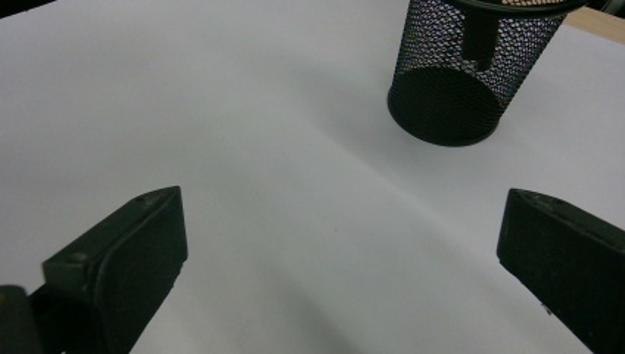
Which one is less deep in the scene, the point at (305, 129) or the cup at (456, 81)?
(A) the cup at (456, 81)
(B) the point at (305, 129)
A
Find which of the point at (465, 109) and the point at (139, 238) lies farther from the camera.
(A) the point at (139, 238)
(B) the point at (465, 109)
B
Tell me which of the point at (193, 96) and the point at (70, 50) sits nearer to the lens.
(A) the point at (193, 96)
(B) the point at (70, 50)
A
